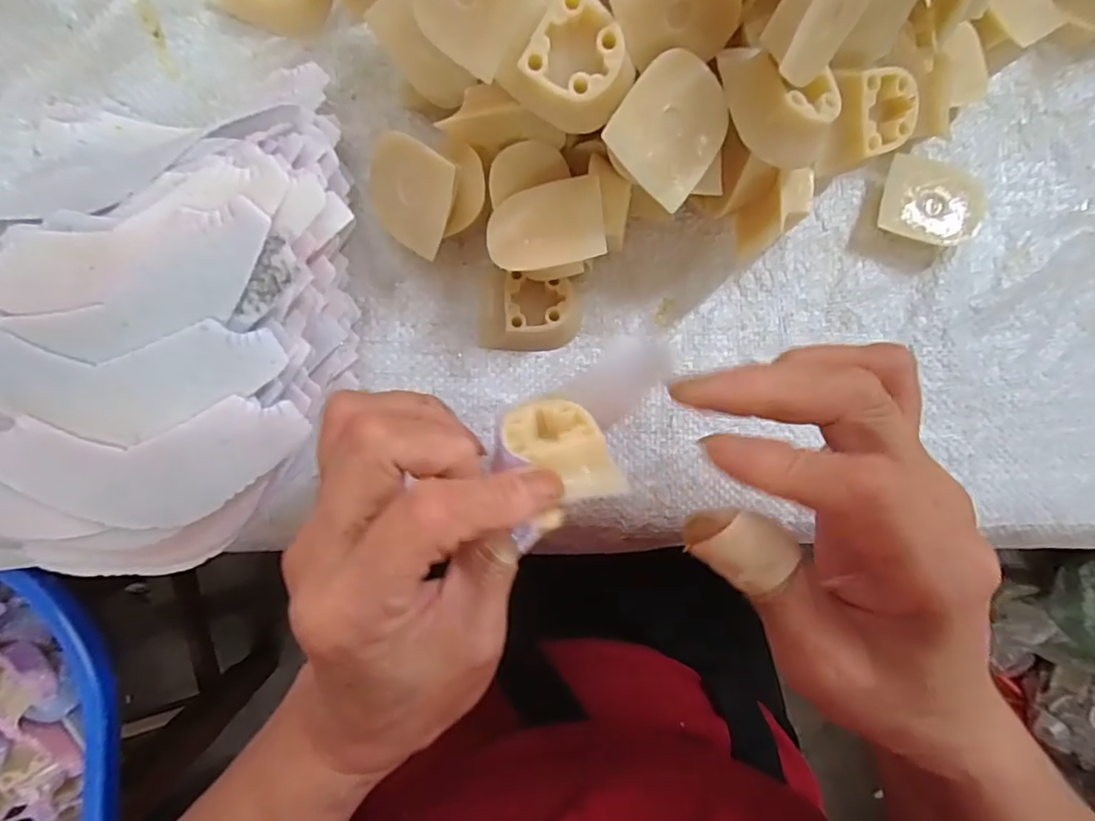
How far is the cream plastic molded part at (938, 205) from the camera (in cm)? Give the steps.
Endpoints: (883, 190), (984, 215)
Physical span ≈ 5.0 cm
Span in pixels = √((984 − 883)² + (215 − 190)²) = 104 px
Focal length ≈ 590 px
Depth = focal length × physical span ÷ span in pixels = 590 × 5.0 ÷ 104 = 28.4 cm
